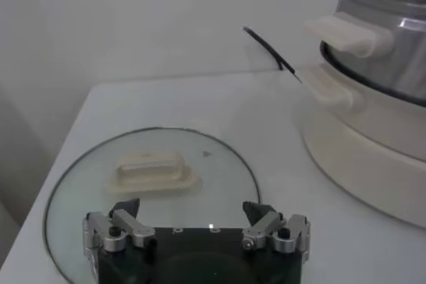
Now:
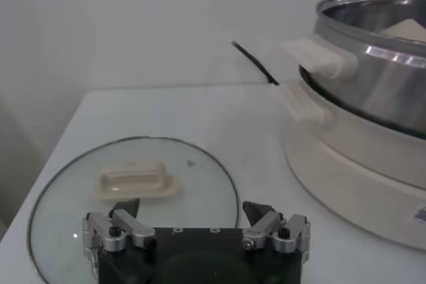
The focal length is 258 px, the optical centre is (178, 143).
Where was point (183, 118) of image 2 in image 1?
[195, 108]
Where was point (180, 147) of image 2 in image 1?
[194, 137]
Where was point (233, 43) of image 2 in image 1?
[245, 28]
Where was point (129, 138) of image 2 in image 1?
[142, 130]
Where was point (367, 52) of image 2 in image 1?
[402, 26]
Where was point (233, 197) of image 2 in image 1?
[253, 188]
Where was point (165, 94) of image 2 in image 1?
[175, 84]
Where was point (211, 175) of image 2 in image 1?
[229, 165]
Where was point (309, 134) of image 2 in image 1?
[333, 119]
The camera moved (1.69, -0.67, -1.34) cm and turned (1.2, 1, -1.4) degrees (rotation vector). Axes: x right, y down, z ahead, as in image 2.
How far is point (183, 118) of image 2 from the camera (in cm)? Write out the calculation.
In image 1: (195, 108)
Lens distortion: small
Without the rotation = (195, 108) rotated by (-1.2, -1, 1.4) degrees = (191, 114)
Shift in x = 191 - 183 = 8 px, too small to triangulate
Estimated depth ≈ 52.6 cm
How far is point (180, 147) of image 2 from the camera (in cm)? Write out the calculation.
In image 1: (194, 137)
Lens distortion: small
Without the rotation = (194, 137) rotated by (-1.2, -1, 1.4) degrees = (190, 143)
Shift in x = 190 - 180 = 10 px
Pixels from centre = 190 - 178 = 12 px
Depth = (focal length · move right - pixels from centre · move ahead) / shift = (258 · 1.69 - 12 · (-1.34)) / 10 = (436.02 - (-16.08)) / 10 = 452.1 / 10 = 45.2 cm
